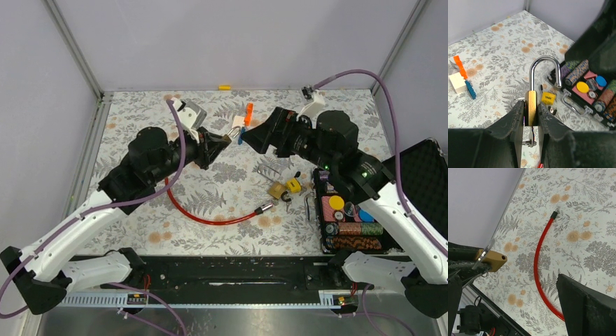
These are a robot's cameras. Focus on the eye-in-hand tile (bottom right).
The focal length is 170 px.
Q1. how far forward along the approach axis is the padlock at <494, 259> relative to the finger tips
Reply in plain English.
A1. 4.2 centimeters or so.

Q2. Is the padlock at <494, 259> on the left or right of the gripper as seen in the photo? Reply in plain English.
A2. Left, no doubt.

